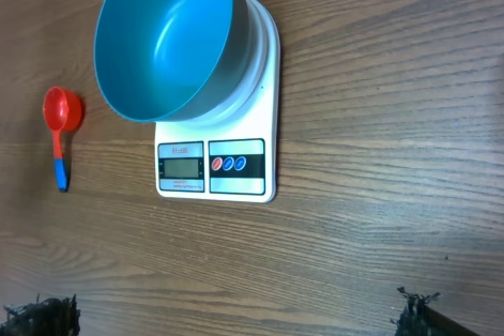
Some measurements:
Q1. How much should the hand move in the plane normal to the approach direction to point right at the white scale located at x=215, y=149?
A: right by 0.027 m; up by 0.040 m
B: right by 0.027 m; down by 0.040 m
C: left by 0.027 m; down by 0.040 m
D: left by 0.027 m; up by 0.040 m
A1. C

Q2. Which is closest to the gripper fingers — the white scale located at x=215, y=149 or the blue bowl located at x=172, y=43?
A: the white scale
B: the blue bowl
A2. A

